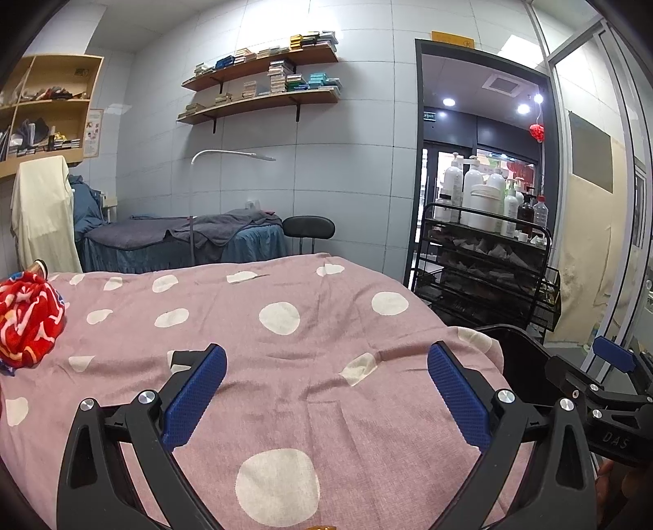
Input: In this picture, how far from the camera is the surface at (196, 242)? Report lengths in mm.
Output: 959 mm
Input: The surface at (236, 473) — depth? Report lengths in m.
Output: 0.136 m
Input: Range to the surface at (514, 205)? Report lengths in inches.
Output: 25.8 in
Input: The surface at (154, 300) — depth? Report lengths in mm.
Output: 441 mm
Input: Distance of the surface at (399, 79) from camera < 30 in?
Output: no
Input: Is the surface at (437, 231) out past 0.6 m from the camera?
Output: yes
